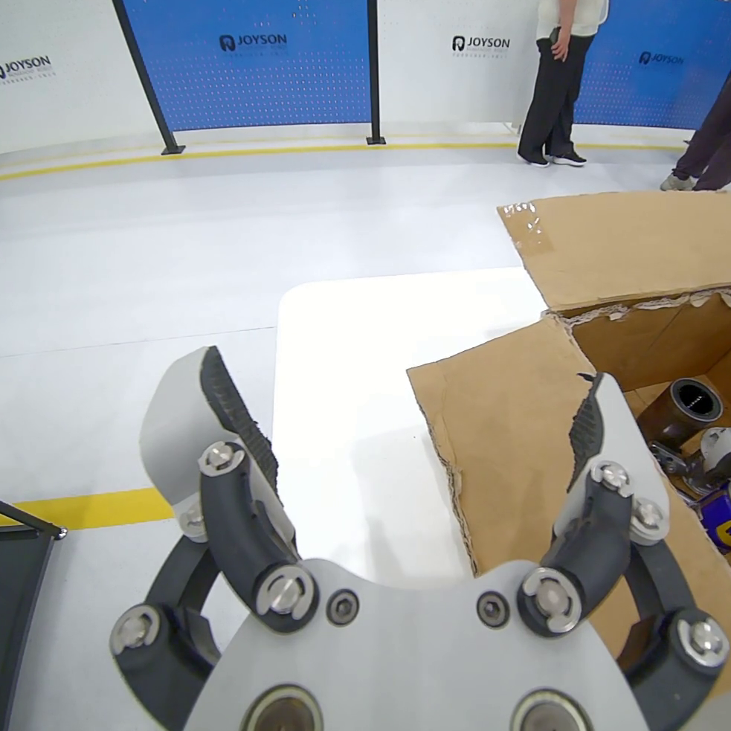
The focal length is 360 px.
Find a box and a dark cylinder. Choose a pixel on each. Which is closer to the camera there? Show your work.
Box: pixel (657, 288), depth: about 29.7 cm
Dark cylinder: pixel (687, 405), depth: about 34.8 cm
Compare the depths: 29.7 < 34.8
Closer to the camera: box
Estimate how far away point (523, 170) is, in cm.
249.3
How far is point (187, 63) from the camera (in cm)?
214.5
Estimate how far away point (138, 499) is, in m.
0.977
